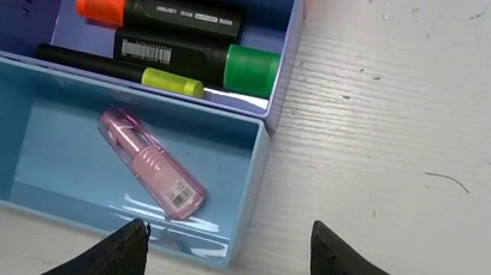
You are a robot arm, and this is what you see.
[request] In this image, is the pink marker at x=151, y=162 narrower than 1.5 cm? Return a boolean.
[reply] false
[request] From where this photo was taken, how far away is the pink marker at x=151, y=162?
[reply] around 29 cm
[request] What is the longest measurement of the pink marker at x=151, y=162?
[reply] around 9 cm
